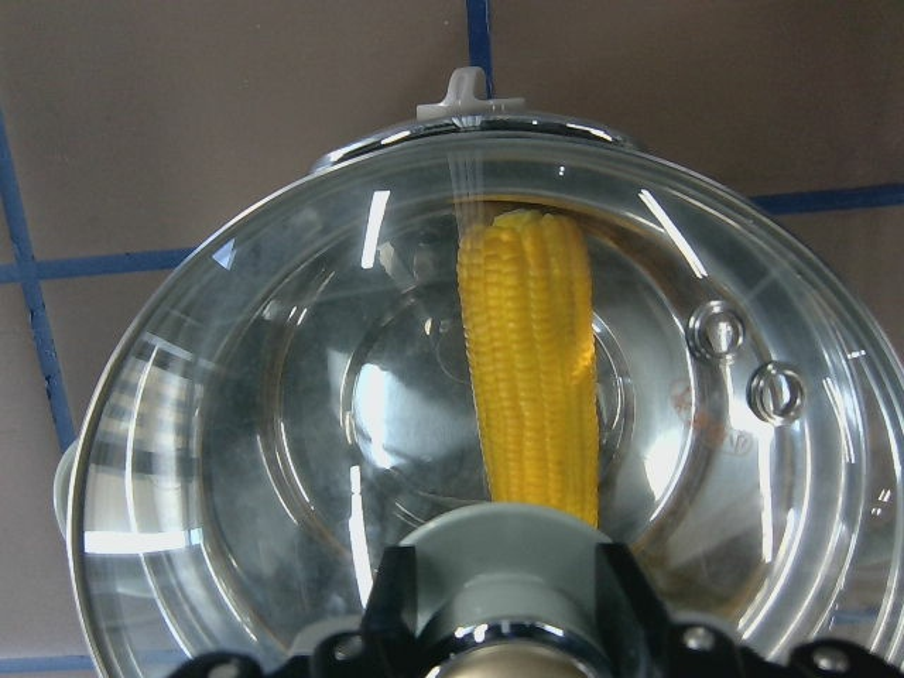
The Euclidean distance from the gripper fingertips to the corn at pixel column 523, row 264 is 11.3 centimeters.
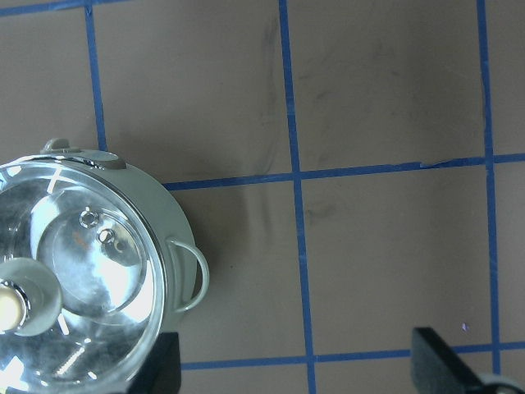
The Euclidean distance from the gripper fingertips to the pot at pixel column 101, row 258 is 35.7 centimeters.
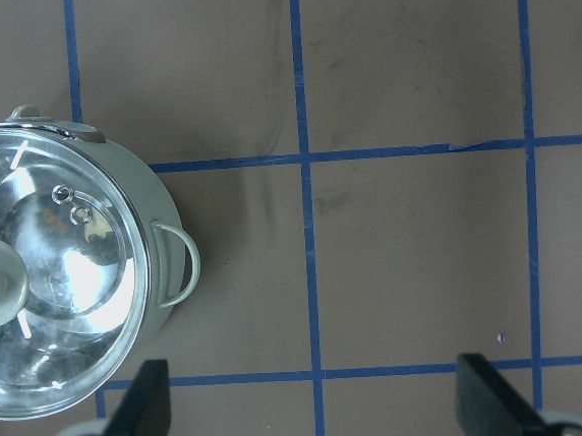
The Euclidean distance from the gripper fingertips to the pot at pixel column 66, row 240 is 38.0 centimeters.
